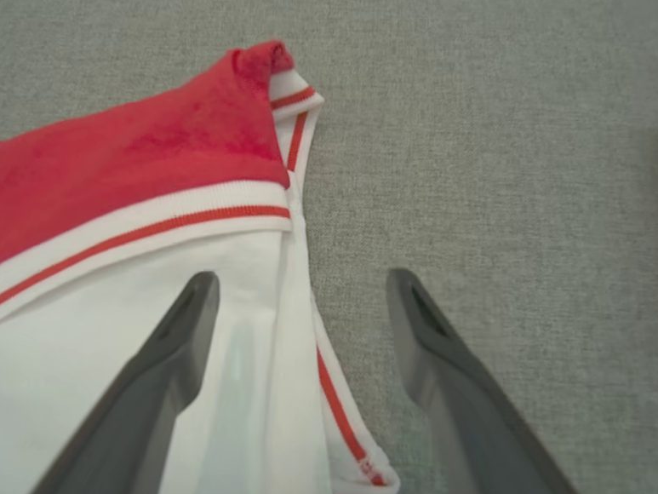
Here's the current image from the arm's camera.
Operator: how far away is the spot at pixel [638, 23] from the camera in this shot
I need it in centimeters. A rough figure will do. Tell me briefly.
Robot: The camera is separated from the spot at pixel [638, 23] by 20 cm.
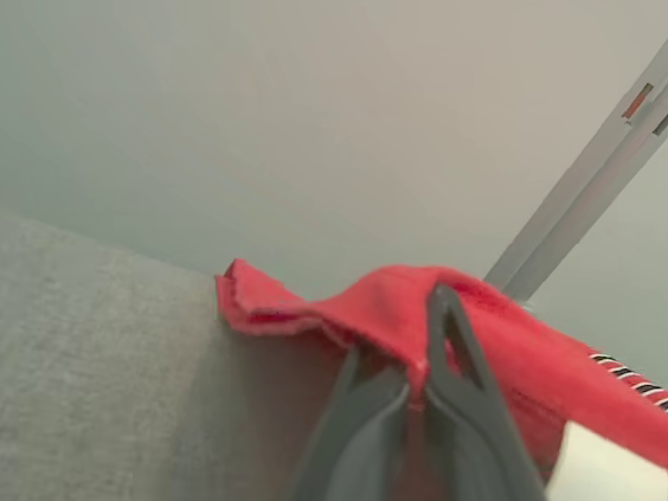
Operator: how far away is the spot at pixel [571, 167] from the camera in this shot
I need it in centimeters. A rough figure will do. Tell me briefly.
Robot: The camera is separated from the spot at pixel [571, 167] by 53 cm.
